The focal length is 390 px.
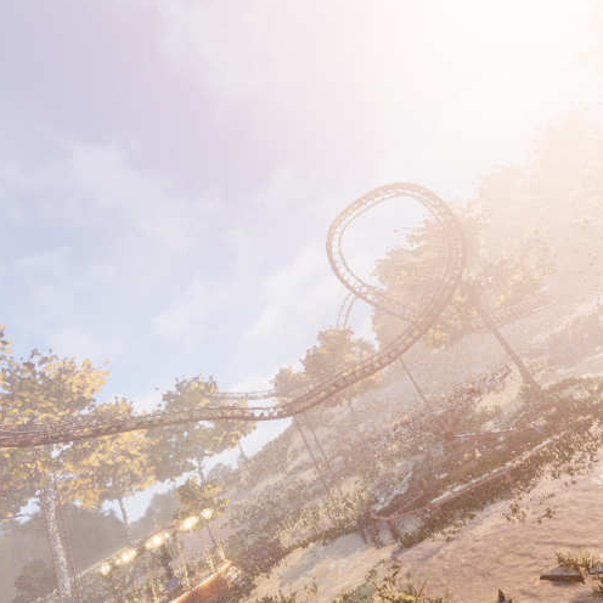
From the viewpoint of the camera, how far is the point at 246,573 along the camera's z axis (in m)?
30.1

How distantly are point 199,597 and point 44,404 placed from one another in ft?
142

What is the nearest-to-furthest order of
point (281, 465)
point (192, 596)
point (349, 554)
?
point (349, 554)
point (192, 596)
point (281, 465)

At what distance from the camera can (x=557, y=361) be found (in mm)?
41092

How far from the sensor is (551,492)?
1300cm

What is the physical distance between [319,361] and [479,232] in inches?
1034

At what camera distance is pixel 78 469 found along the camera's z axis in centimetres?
6593

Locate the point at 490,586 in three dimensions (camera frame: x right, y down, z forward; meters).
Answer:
(5.04, 7.55, 10.60)

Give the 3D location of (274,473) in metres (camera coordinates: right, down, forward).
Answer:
(-4.32, 27.54, 63.88)

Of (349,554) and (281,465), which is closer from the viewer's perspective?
(349,554)

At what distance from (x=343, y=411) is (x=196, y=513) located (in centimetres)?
4036

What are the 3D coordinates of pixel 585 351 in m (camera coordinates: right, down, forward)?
(28.96, 5.07, 39.48)

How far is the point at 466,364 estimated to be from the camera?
208 feet

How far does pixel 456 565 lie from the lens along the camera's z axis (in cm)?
1231

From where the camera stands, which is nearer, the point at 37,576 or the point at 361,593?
the point at 361,593

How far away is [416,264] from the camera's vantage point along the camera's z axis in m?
41.8

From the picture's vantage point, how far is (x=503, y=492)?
16.0 m

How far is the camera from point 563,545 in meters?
10.5

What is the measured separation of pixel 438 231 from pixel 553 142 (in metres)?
35.9

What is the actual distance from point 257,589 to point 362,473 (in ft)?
65.1

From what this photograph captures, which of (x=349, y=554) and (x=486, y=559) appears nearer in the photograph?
(x=486, y=559)

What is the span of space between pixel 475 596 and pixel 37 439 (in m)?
35.9

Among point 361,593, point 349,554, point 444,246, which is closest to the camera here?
point 361,593
